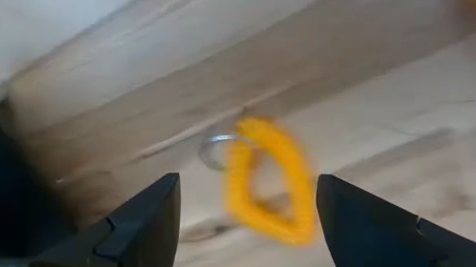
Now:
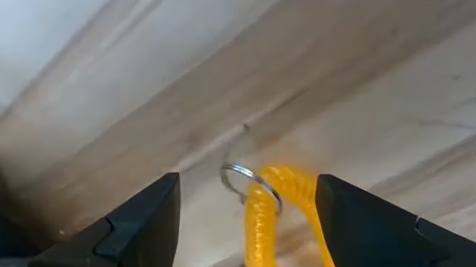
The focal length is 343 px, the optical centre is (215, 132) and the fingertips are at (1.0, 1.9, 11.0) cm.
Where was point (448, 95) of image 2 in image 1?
[399, 108]
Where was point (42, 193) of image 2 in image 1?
[51, 142]
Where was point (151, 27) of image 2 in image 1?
[184, 16]
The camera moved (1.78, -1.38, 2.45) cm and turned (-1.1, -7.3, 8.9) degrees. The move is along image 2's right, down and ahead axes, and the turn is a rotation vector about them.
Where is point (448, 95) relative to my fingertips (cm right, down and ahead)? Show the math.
Match in image 1: (399, 108)
Lens distortion: small
Without the rotation = (399, 108) rotated by (1.1, 7.3, -8.9) degrees = (453, 65)
Shift in y = 65 − 95 = -30 px
Pixels from centre = 65 − 132 = -67 px
Depth = (focal length × move down − pixels from centre × move ahead) / shift = (343 × (-1.38) − (-67) × 2.45) / (-30) = (-473.34 − (-164.15)) / (-30) = -309.19 / (-30) = 10.3 cm
Right of the camera = (x − centre x) × depth / focal length = (448 − 215) × 10.3 / 343 = 7.0 cm
Down from the camera = (y − centre y) × depth / focal length = (95 − 132) × 10.3 / 343 = -1.1 cm
Offset = (right, down, depth) − fingertips = (7.0, -1.1, 10.3) − (1.0, 1.9, 11.0) = (6.0, -3.0, -0.7) cm
Is that point where the fingertips would close? no
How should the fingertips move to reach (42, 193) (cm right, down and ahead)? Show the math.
Match in image 1: (51, 142)
Lens distortion: small
Without the rotation = (51, 142) rotated by (1.1, 7.3, -8.9) degrees = (105, 156)
Shift in x = 105 − 42 = 63 px
Pixels from centre = 105 − 215 = -110 px
Depth = (focal length × move right − pixels from centre × move ahead) / shift = (343 × 1.78 − (-110) × 2.45) / 63 = (610.54 − (-269.5)) / 63 = 880.04 / 63 = 14.0 cm
Right of the camera = (x − centre x) × depth / focal length = (42 − 215) × 14.0 / 343 = -7.1 cm
Down from the camera = (y − centre y) × depth / focal length = (193 − 132) × 14.0 / 343 = 2.5 cm
Offset = (right, down, depth) − fingertips = (-7.1, 2.5, 14.0) − (1.0, 1.9, 11.0) = (-8.1, 0.6, 3.0) cm
Is that point where the fingertips would close? no
